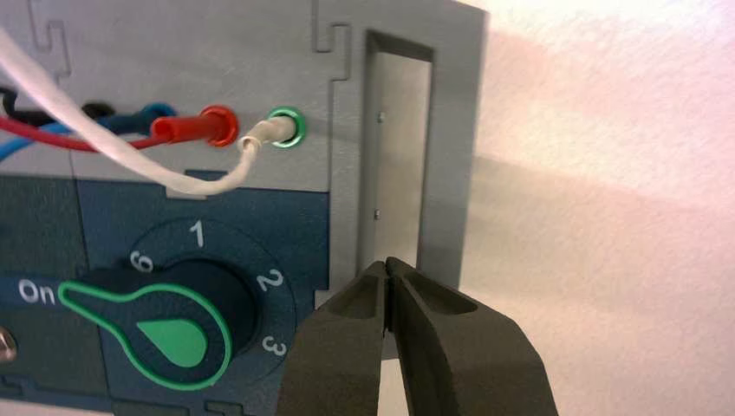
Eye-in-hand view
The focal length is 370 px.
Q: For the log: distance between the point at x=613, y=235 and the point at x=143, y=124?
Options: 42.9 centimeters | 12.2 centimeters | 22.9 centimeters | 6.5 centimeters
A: 22.9 centimeters
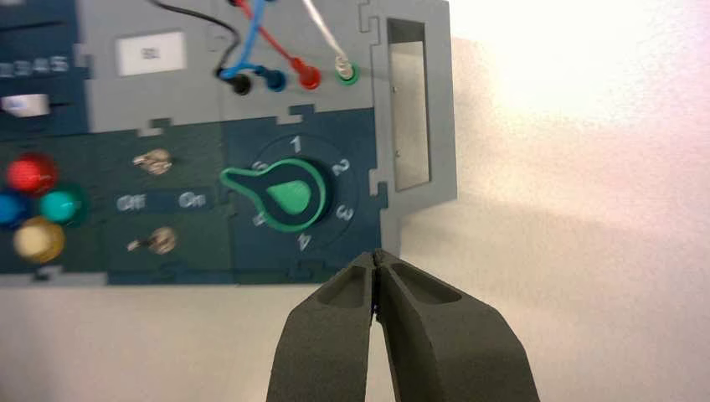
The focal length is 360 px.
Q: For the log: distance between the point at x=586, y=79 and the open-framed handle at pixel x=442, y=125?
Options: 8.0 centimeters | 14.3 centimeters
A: 14.3 centimeters
